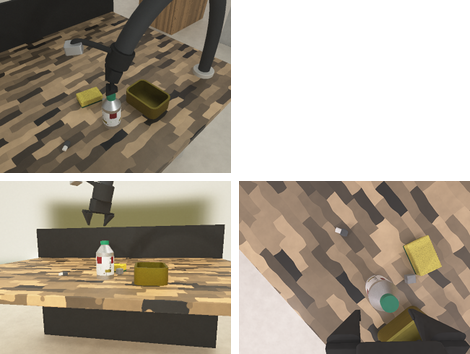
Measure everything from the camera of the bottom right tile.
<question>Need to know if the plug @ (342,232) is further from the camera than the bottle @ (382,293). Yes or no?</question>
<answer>Yes.</answer>
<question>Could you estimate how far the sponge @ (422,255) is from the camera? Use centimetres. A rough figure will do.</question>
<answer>30 centimeters.</answer>
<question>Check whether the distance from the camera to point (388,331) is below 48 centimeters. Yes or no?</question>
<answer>Yes.</answer>
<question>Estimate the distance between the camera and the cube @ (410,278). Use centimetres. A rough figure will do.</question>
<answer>31 centimeters.</answer>
